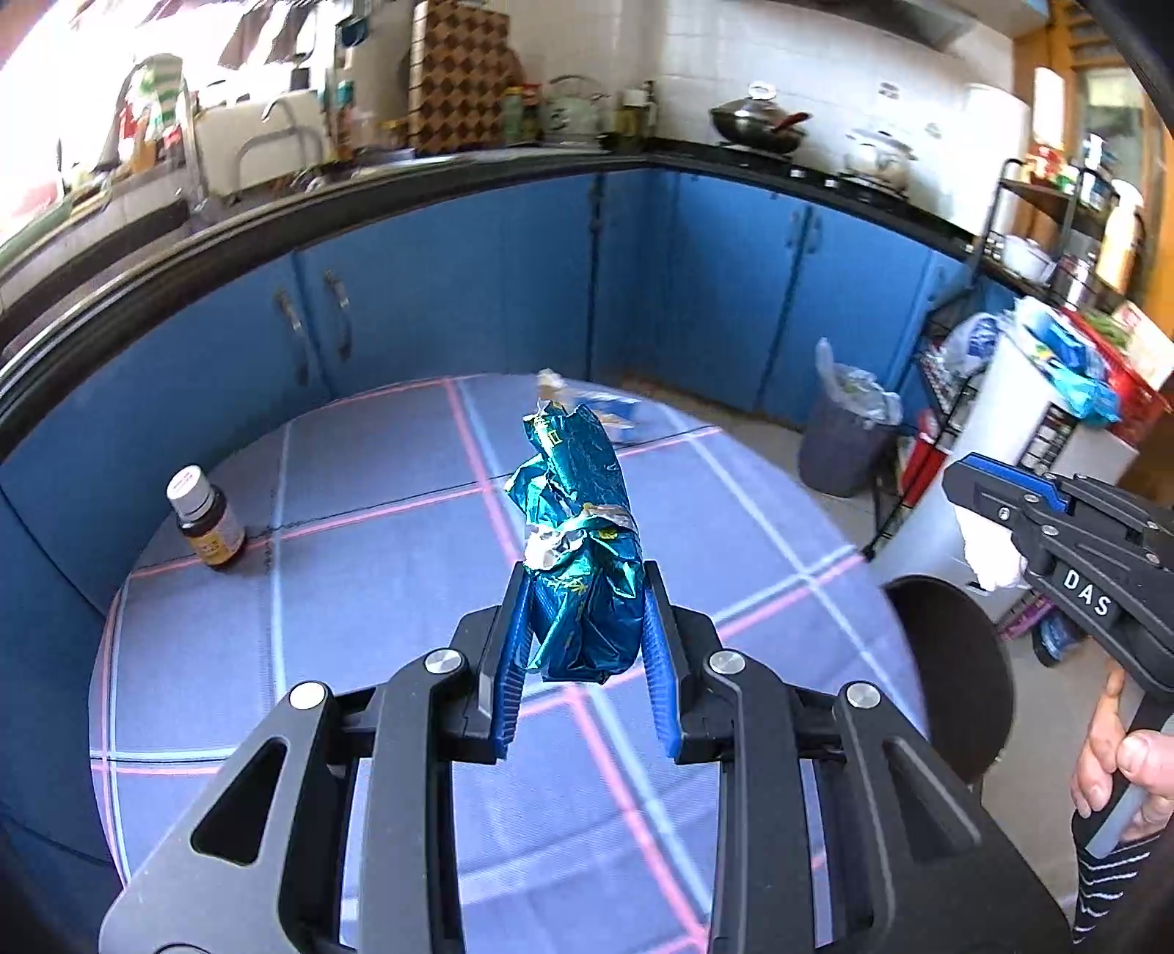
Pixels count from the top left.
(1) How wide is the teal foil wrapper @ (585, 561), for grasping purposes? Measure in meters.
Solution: 0.028 m
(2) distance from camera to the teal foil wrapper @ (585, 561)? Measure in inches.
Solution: 4.2 in
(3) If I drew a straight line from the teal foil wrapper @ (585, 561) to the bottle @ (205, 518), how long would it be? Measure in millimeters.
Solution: 276 mm
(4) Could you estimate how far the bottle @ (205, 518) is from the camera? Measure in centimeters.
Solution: 22.1 cm
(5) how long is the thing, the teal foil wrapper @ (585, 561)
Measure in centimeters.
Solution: 7.5 cm
